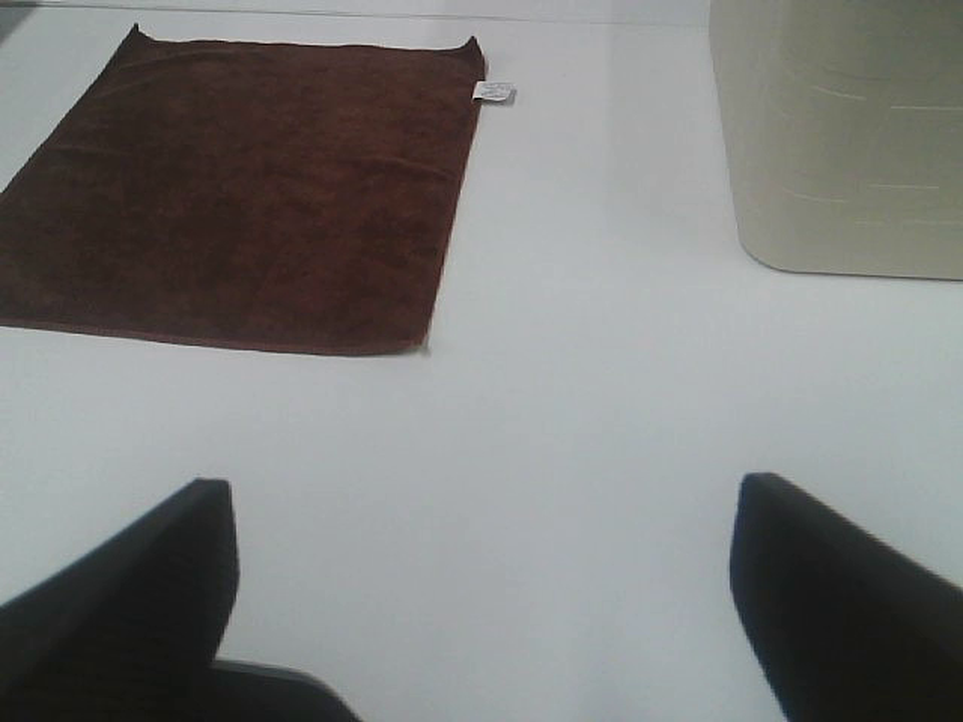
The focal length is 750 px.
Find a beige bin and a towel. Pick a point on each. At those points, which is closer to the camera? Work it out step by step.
Beige bin: pixel (843, 136), depth ≈ 38.5 cm
Towel: pixel (243, 188), depth ≈ 53.1 cm
Compare the depths: 38.5 < 53.1
Closer: beige bin
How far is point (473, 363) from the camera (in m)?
0.436
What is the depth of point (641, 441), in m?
0.400
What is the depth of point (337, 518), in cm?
37.9
